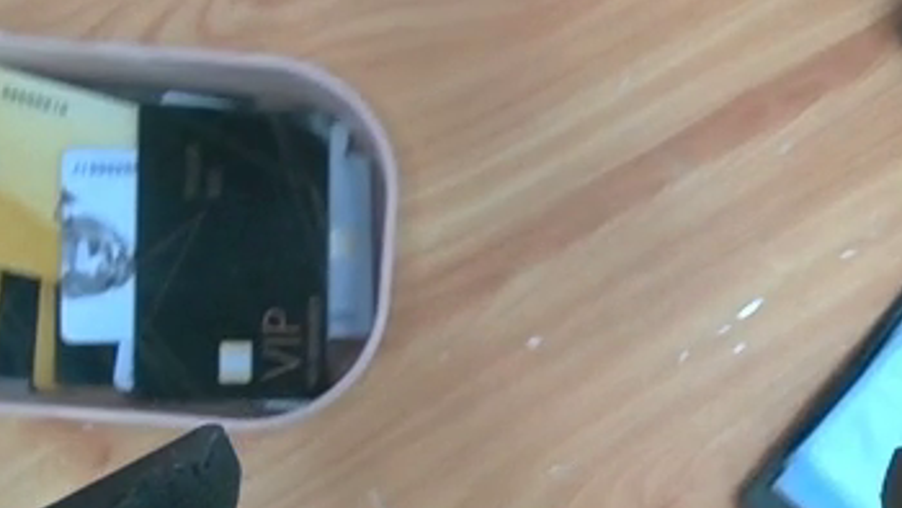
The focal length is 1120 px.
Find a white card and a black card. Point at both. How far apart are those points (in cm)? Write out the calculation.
White card: pixel (94, 292), depth ≈ 31.0 cm
Black card: pixel (230, 163), depth ≈ 32.1 cm
Gap in the image plane ≈ 5.1 cm
Depth gap = 32.1 - 31.0 = 1.1 cm
Straight-line distance = √(gap in the image plane² + depth gap²) = √(5.1² + 1.1²) = 5.2 cm
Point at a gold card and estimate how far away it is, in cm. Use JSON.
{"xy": [19, 117], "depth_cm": 31.1}
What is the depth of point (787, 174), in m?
0.365
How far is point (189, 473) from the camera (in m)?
0.133
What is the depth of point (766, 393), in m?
0.357
